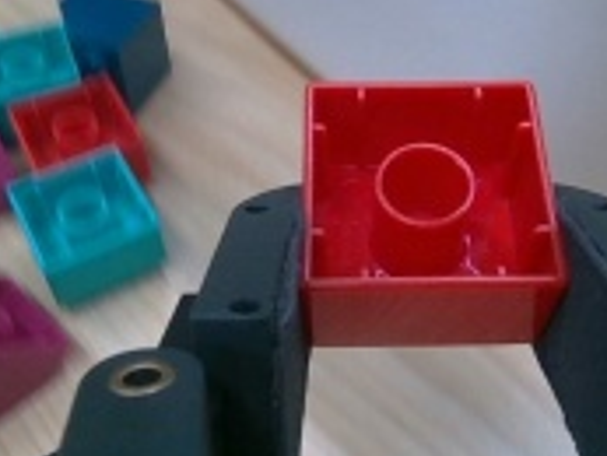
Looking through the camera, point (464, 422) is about 194 mm away.
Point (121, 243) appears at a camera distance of 206 mm.
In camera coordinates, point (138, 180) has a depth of 238 mm.
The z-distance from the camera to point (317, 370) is 204 mm.
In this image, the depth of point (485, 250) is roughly 101 mm.
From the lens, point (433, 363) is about 205 mm away.
